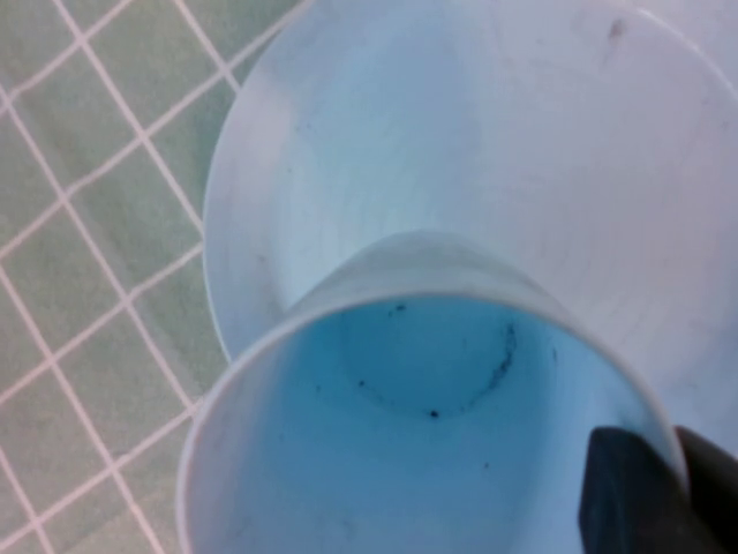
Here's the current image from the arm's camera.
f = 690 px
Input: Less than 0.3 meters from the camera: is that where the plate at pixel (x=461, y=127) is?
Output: Yes.
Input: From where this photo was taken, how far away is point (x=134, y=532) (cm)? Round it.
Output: 27 centimeters.
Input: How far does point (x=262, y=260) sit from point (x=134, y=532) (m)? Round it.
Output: 0.12 meters.
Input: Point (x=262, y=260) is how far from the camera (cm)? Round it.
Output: 25 centimeters.
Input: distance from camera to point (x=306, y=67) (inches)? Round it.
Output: 10 inches.
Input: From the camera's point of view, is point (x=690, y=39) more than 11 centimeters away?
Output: Yes.
